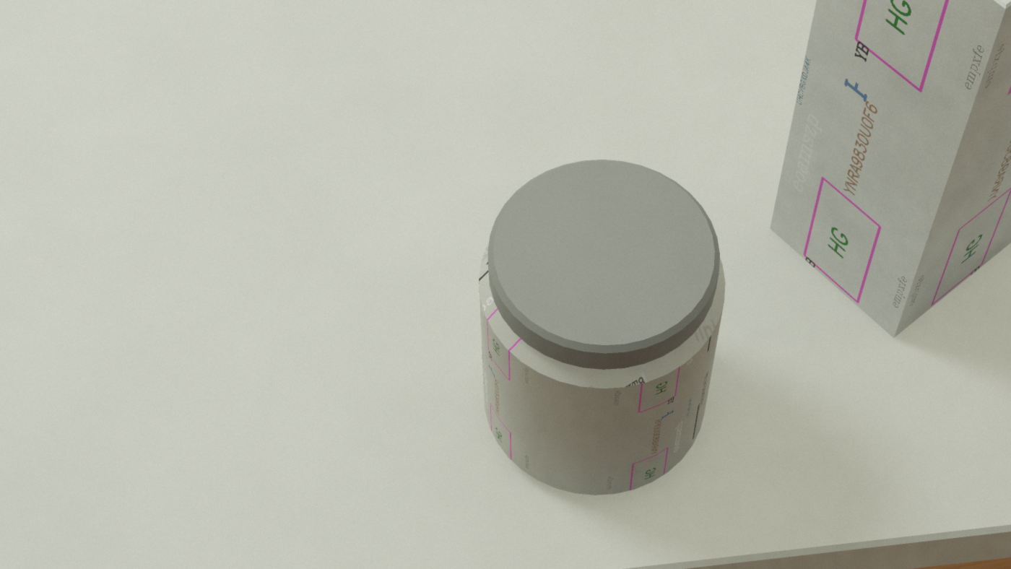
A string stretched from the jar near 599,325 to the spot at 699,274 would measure 4 centimetres.
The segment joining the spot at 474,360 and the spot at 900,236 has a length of 18 centimetres.
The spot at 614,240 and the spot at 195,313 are 20 centimetres apart.
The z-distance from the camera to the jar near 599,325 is 60 centimetres.
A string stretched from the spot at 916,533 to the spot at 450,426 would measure 18 centimetres.
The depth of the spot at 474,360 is 72 centimetres.
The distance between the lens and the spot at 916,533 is 68 centimetres.
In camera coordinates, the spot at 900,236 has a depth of 68 centimetres.
